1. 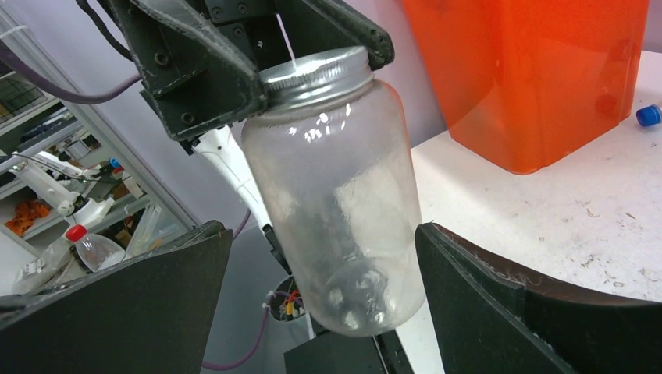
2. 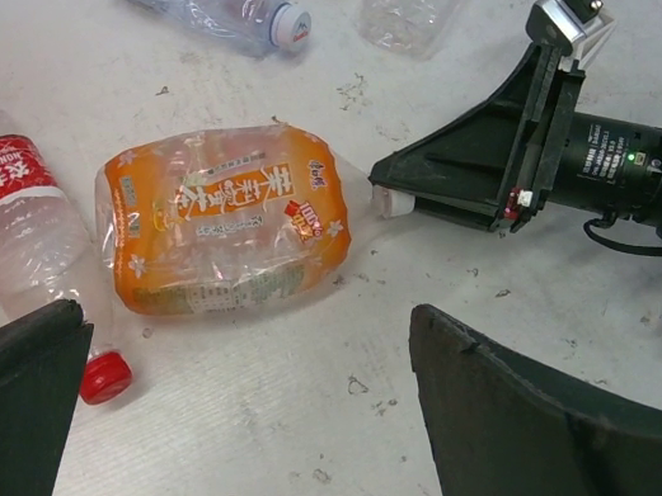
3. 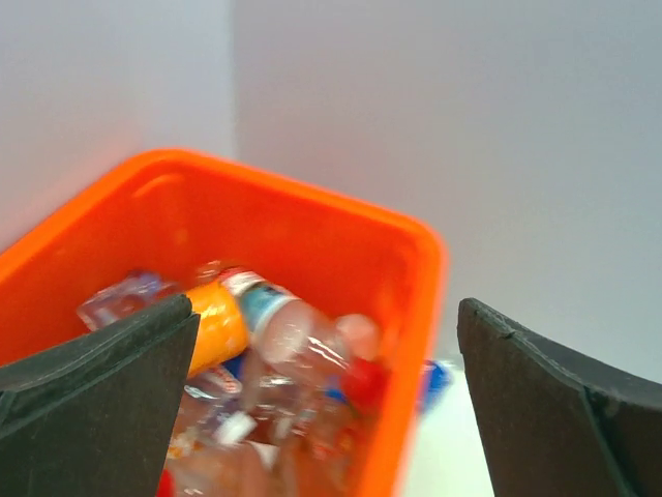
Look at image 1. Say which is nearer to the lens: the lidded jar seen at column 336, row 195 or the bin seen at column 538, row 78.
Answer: the lidded jar
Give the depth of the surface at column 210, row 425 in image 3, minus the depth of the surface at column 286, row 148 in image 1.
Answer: 233 mm
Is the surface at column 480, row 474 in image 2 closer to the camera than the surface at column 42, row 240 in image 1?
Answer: yes
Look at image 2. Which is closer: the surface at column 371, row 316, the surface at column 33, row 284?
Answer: the surface at column 33, row 284
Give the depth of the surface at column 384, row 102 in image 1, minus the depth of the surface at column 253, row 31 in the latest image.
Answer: -370 mm
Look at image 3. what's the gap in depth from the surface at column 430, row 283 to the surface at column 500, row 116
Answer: 115 mm
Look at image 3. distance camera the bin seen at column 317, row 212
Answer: 424 mm
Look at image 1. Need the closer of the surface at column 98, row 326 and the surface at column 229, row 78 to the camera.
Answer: the surface at column 98, row 326
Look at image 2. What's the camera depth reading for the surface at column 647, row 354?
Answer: 390 mm
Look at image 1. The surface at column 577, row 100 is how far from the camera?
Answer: 508 mm
